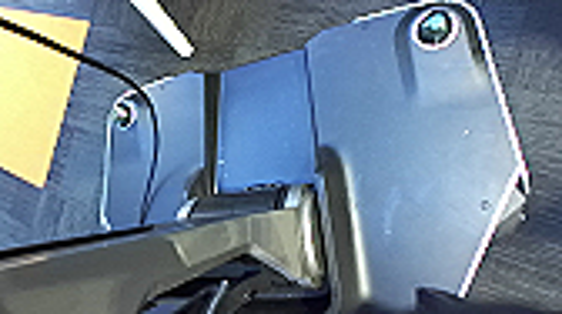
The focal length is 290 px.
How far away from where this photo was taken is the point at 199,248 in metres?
0.20

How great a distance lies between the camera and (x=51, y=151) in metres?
1.02

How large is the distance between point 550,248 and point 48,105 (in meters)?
1.46

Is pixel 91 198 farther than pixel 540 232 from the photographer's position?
Yes

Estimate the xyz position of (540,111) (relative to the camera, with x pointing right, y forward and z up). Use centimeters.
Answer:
(52.2, 56.5, 9.3)

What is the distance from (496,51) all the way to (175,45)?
2.601 ft

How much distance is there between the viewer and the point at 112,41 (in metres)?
1.01

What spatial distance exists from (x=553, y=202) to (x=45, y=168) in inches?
55.76

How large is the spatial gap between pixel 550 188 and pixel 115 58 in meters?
1.22

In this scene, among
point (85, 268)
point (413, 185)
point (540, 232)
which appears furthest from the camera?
point (540, 232)

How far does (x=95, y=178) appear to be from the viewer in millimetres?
979

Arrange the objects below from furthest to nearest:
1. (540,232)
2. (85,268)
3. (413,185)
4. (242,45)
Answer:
(242,45) > (540,232) > (413,185) > (85,268)

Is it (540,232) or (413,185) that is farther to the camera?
(540,232)

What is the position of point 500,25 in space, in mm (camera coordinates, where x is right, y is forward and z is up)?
(478, 610, 284)

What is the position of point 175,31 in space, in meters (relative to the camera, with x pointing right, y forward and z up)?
(-0.271, 0.810, 0.356)

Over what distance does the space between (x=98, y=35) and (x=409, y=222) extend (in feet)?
3.83

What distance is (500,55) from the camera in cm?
60.5

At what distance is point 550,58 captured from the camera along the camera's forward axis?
573mm

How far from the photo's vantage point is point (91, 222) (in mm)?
974

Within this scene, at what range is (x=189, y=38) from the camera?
2.919 feet

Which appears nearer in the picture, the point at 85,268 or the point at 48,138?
the point at 85,268

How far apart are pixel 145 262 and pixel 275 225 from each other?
0.17m

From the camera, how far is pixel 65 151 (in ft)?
3.41
